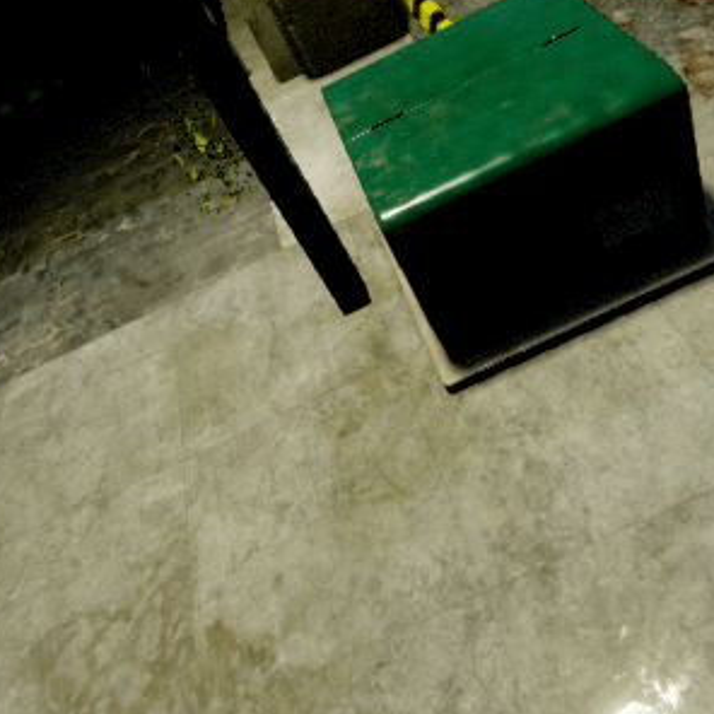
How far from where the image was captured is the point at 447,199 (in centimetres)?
309

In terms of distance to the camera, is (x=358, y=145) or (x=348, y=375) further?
(x=348, y=375)

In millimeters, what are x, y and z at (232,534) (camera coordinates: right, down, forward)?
(-586, 789, 3880)

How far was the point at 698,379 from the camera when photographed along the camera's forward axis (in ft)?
11.2

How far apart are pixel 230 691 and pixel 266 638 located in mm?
229

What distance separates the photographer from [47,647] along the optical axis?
12.9 feet

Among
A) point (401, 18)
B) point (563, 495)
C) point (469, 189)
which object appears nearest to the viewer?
point (469, 189)

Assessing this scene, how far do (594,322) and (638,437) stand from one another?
60 centimetres

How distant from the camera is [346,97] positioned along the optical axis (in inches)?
148

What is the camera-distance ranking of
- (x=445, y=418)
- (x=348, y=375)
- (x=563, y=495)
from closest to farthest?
1. (x=563, y=495)
2. (x=445, y=418)
3. (x=348, y=375)

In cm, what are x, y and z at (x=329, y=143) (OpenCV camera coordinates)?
(-22, -171, 593)

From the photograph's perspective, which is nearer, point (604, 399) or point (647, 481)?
point (647, 481)

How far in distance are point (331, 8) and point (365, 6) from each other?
297mm

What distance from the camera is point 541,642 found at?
3.09 meters

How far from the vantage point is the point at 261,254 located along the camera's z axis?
5.94m

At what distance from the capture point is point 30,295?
697 cm

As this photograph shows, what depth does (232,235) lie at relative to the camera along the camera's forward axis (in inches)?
247

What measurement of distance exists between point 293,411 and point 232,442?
36 cm

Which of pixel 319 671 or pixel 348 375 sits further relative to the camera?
pixel 348 375

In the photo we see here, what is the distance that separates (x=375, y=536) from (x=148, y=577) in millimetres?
1143

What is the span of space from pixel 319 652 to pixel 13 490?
7.28ft

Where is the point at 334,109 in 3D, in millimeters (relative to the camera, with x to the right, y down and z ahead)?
(-117, -1256, 3740)

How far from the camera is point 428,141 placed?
328 cm
